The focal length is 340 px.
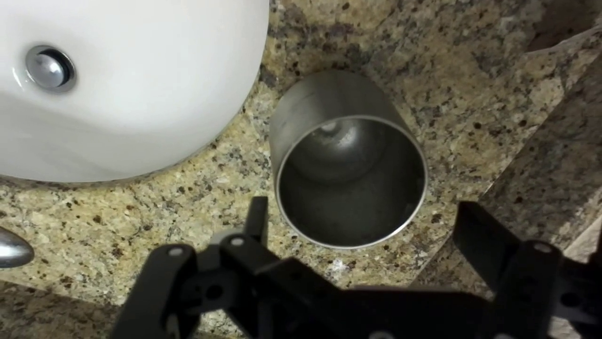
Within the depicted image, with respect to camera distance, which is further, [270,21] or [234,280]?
[270,21]

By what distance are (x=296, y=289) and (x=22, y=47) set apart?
43.8 cm

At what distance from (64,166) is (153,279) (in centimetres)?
29.1

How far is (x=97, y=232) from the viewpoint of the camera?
1.037 feet

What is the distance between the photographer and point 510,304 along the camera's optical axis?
8.1cm

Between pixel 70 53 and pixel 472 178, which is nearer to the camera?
pixel 472 178

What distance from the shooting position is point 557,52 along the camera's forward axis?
0.257m

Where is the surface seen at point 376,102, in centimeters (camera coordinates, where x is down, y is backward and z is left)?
(-3.7, -18.5, -4.1)

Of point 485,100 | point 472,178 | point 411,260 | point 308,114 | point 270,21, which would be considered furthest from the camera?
point 411,260

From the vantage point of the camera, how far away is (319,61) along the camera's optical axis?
253 mm

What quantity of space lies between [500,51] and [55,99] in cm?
43.9

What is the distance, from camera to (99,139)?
334 mm

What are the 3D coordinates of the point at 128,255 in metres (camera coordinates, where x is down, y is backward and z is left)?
(0.080, -0.330, 0.165)

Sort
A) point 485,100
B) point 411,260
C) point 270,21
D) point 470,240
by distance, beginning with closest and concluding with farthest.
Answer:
point 470,240 < point 270,21 < point 485,100 < point 411,260

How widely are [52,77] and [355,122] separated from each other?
1.105 ft

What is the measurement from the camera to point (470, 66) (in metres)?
0.259

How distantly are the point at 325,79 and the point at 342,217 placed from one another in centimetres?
9.0

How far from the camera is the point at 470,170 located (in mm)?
301

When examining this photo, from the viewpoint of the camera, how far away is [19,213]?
0.304 metres

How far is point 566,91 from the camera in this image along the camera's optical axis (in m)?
0.271

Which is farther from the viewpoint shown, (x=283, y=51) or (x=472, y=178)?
(x=472, y=178)

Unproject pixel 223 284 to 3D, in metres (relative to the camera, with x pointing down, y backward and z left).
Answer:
(0.037, -0.112, 0.025)

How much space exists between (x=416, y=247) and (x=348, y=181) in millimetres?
133
